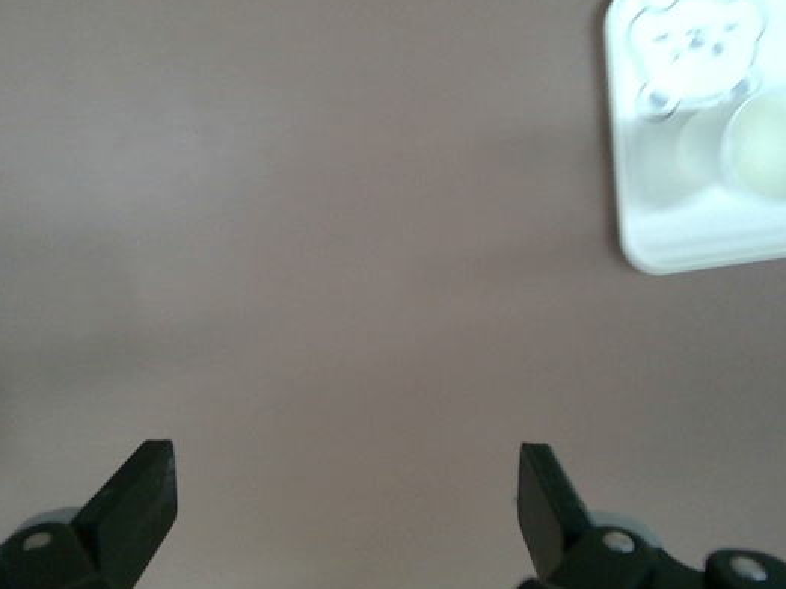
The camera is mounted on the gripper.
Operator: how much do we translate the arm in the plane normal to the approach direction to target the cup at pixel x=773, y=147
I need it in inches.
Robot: Move 11.2 inches right and 4.5 inches up.
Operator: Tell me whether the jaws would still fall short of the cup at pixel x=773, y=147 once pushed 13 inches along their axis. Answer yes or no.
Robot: No
